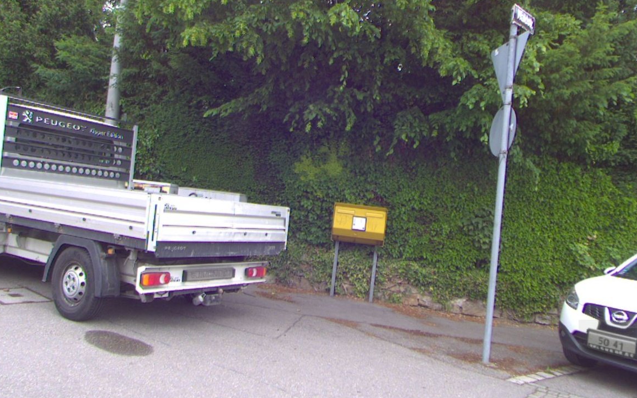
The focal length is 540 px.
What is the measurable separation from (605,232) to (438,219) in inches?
113

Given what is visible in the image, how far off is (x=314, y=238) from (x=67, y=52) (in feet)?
18.1

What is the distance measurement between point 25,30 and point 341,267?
7.48 metres

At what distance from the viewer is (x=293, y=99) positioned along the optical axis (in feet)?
27.4

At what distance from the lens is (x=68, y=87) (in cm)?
1029

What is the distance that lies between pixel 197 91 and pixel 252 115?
1076 millimetres

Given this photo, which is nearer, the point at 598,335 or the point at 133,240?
the point at 133,240

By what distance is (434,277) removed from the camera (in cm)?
901

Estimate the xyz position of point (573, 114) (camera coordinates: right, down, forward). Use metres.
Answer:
(3.75, -1.19, 8.11)

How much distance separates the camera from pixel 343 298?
29.5 ft

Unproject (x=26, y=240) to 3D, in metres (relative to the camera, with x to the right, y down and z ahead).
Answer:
(-3.49, 0.47, 6.42)

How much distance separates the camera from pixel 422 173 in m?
8.96

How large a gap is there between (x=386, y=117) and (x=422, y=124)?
88 cm

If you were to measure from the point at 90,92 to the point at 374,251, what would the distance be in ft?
19.8

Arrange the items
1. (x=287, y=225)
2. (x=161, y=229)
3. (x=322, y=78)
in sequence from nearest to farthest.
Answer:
(x=161, y=229), (x=287, y=225), (x=322, y=78)

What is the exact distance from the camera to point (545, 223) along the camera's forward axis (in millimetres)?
8963

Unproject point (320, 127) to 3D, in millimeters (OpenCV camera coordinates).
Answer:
(28, -960, 7566)

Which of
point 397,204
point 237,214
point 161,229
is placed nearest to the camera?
point 161,229

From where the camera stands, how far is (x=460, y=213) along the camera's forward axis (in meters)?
8.96

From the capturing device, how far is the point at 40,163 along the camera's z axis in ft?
22.1

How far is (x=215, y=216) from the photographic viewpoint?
5426 millimetres

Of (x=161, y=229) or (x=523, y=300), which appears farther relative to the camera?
(x=523, y=300)
